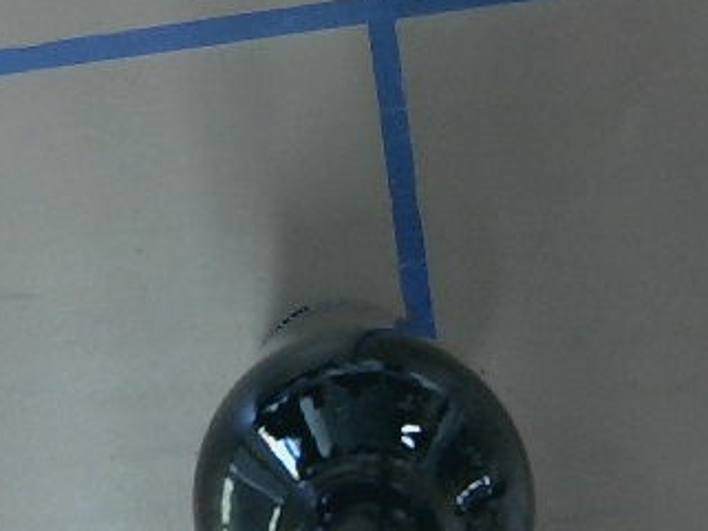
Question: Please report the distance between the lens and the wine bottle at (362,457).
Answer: ~190 mm

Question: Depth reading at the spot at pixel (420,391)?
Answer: ~206 mm

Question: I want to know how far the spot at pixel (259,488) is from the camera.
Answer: ~196 mm

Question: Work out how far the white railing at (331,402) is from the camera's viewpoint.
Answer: No white railing in view, so I can't say.

